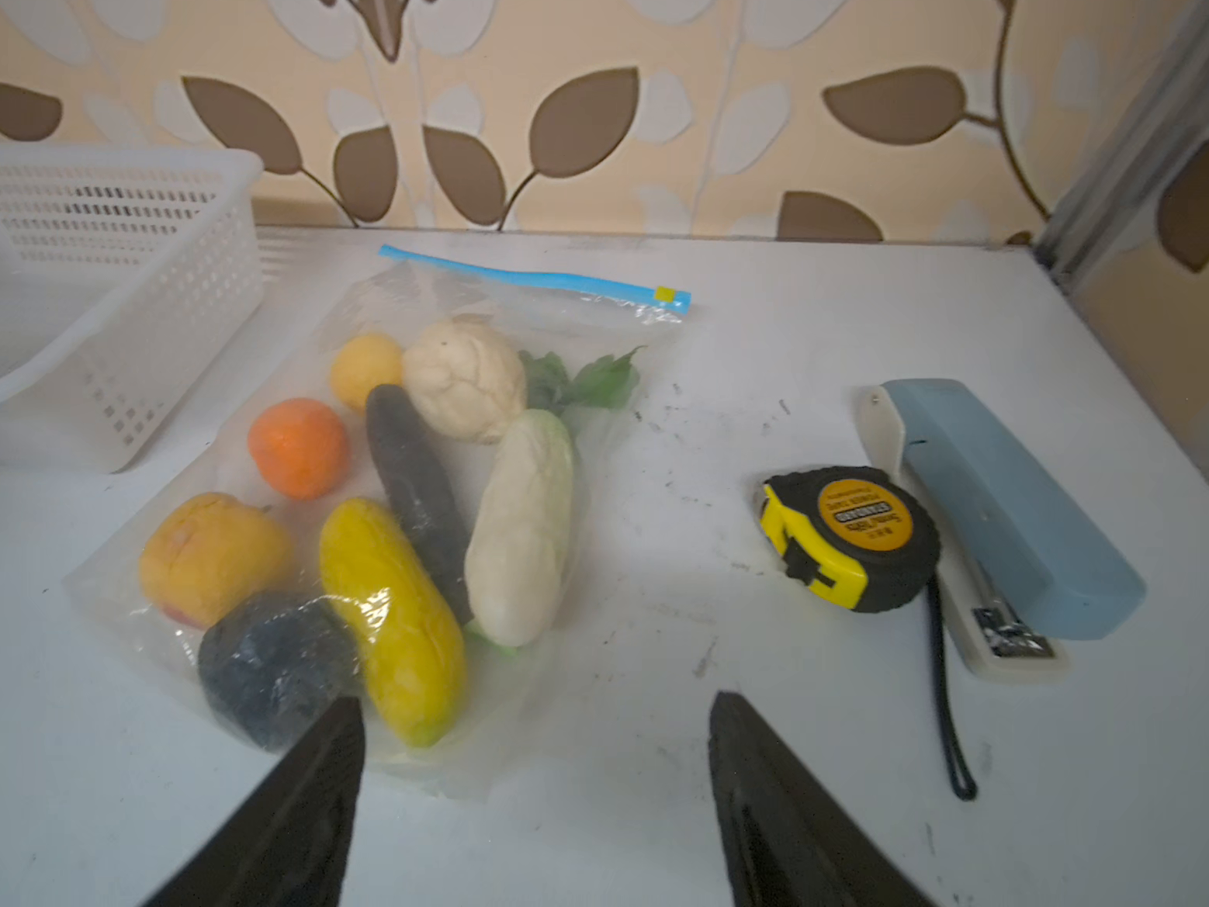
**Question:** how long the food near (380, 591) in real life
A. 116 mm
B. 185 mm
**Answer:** A.

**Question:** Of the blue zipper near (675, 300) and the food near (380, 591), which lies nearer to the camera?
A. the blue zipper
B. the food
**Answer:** B.

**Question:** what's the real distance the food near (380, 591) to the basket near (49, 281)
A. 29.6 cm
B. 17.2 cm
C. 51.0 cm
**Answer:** C.

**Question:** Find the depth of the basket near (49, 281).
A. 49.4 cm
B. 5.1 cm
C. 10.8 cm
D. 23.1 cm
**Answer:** A.

